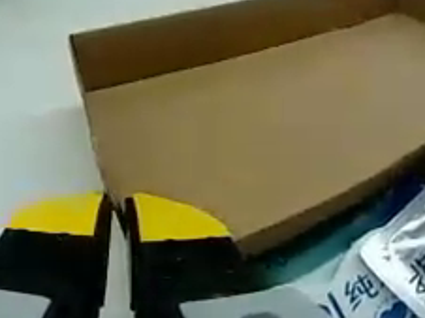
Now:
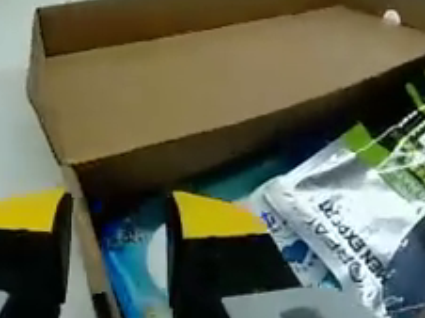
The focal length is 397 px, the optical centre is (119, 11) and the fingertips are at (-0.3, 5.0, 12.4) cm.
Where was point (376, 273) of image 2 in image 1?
out of view
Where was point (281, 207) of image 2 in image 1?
[378, 268]
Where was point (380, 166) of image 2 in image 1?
out of view
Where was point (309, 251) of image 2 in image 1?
[408, 312]
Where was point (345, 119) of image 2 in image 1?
out of view
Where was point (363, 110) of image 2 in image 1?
out of view
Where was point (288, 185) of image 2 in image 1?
[385, 242]
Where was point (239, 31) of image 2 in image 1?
[298, 49]
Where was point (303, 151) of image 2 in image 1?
[397, 201]
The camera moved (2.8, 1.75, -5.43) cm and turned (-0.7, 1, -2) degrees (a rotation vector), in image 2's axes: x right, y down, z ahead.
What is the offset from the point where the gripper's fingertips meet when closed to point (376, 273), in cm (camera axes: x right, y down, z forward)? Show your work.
In image 1: out of view, so can't triangulate
Estimated depth ≈ 13.7 cm
Right of the camera ≈ 13.1 cm
Down from the camera ≈ 13.3 cm
From the fingertips = (right, down, depth) − fingertips = (13.1, 13.3, 13.7) − (-0.3, 5.0, 12.4) = (13.4, 8.3, 1.3) cm
Between the fingers? no
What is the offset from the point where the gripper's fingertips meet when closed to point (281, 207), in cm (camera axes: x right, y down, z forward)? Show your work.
In image 1: (378, 268)
Lens distortion: too large to triangulate
Estimated depth ≈ 18.8 cm
Right of the camera ≈ 9.0 cm
Down from the camera ≈ 10.9 cm
From the fingertips = (right, down, depth) − fingertips = (9.0, 10.9, 18.8) − (-0.3, 5.0, 12.4) = (9.3, 5.9, 6.4) cm
Between the fingers? no
